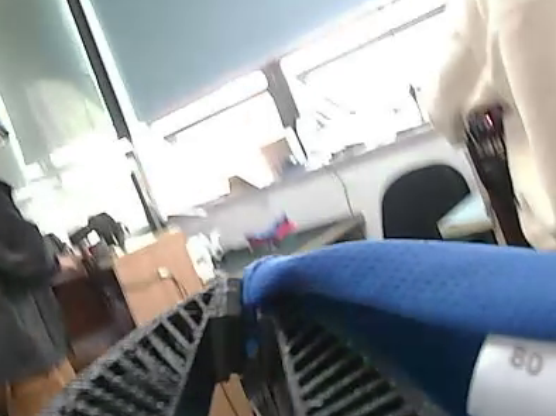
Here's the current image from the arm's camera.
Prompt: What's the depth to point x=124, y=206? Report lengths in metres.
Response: 3.55

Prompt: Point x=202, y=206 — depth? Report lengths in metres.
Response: 3.44

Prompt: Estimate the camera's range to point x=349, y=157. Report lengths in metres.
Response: 2.92

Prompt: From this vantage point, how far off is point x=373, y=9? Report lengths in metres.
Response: 2.63

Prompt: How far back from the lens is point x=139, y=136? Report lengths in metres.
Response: 3.49

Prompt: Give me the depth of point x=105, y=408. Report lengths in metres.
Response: 0.09

